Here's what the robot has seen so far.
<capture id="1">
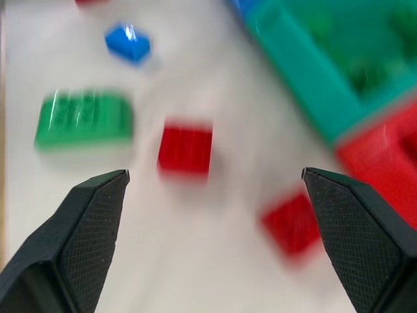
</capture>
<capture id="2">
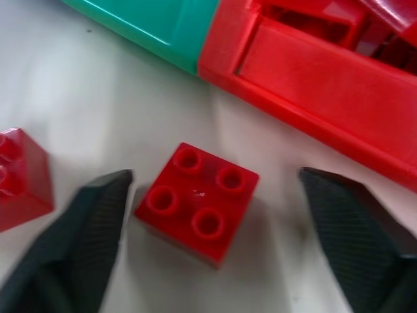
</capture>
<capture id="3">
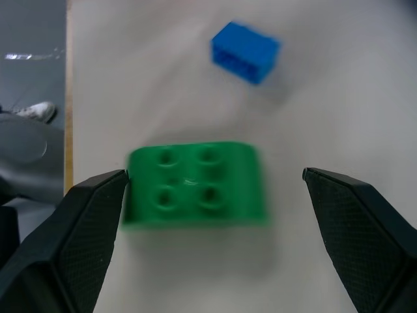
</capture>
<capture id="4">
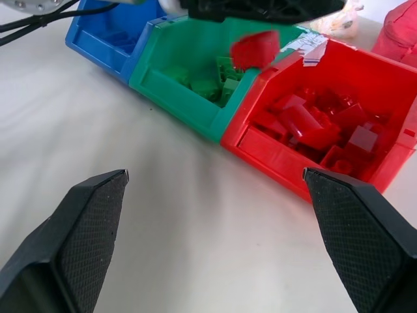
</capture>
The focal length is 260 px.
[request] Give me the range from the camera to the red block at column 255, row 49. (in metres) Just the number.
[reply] 0.204
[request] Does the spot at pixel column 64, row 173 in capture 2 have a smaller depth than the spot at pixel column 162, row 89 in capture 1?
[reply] Yes.
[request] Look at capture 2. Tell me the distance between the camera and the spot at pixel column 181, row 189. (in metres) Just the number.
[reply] 0.088
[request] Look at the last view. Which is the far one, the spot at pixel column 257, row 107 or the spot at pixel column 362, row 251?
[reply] spot at pixel column 257, row 107
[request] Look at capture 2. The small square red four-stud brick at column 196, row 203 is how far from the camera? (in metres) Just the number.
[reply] 0.085
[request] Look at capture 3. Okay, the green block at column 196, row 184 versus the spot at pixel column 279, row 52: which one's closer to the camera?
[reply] green block at column 196, row 184
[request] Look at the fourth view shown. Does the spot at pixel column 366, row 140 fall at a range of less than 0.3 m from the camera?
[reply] Yes.
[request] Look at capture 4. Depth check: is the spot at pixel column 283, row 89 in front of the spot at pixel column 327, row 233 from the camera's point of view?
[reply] No.
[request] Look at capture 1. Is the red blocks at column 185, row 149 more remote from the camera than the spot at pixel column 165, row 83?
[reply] No.
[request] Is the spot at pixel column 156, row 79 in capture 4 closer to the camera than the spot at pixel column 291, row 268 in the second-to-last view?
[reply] No.
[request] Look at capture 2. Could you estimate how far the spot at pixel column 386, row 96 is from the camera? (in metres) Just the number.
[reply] 0.073
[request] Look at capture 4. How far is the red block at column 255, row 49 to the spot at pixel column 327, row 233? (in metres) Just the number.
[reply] 0.162
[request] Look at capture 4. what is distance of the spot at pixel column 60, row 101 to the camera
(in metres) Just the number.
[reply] 0.287
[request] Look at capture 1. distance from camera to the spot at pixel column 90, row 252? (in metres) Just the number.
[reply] 0.068
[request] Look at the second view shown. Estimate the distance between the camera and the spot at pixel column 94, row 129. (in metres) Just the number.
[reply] 0.123
